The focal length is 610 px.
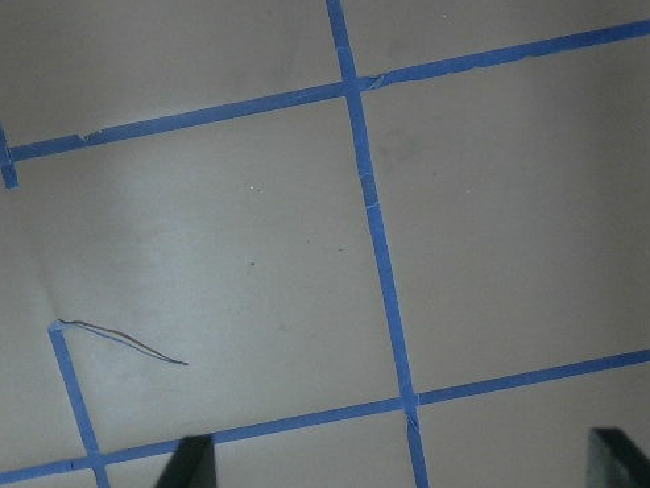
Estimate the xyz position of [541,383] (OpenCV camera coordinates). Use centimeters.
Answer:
(16.6, 10.7, 46.8)

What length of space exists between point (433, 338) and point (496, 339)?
4.8 centimetres

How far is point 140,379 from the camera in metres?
0.471

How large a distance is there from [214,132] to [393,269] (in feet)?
0.527

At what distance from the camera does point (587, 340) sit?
0.459 metres

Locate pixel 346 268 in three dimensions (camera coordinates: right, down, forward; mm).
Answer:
(15, 18, 448)

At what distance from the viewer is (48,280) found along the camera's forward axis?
1.488ft

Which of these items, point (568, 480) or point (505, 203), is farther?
point (568, 480)

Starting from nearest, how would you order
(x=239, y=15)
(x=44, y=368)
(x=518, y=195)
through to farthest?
1. (x=239, y=15)
2. (x=518, y=195)
3. (x=44, y=368)

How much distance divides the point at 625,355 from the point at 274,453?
0.919ft

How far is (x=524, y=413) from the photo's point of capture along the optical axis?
47.4cm

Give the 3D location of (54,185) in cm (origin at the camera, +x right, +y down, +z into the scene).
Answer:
(-18.9, -4.1, 43.7)

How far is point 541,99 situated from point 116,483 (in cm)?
43.1

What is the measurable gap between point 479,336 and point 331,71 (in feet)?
0.730

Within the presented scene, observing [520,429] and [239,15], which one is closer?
[239,15]

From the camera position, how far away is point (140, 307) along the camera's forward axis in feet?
1.501

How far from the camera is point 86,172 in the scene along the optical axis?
1.425ft

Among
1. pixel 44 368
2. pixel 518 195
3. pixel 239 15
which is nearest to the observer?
pixel 239 15

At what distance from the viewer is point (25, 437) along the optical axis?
48.4cm

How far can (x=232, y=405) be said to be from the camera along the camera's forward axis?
0.475 m

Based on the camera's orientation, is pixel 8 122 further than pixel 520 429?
No

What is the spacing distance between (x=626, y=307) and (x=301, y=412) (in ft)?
0.848

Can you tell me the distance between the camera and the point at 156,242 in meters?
0.446
